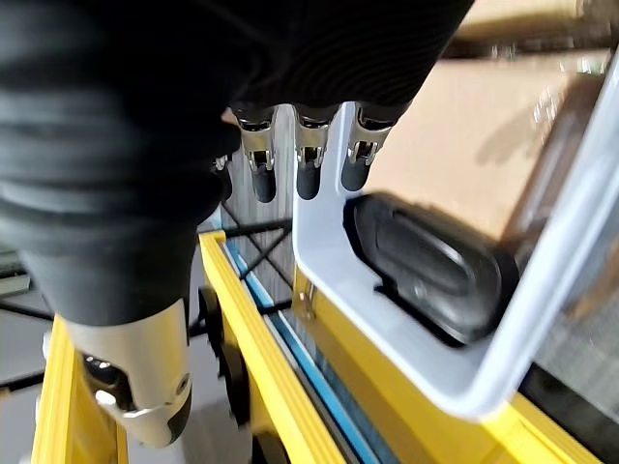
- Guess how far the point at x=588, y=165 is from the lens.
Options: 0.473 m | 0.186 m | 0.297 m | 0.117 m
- 0.186 m
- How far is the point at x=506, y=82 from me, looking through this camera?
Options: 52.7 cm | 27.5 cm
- 27.5 cm
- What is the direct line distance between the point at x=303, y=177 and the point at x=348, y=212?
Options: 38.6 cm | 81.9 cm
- 38.6 cm
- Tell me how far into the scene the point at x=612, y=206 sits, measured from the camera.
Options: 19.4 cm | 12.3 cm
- 19.4 cm
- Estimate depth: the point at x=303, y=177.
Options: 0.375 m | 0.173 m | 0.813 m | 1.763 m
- 0.173 m
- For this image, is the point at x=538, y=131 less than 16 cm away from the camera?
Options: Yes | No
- No
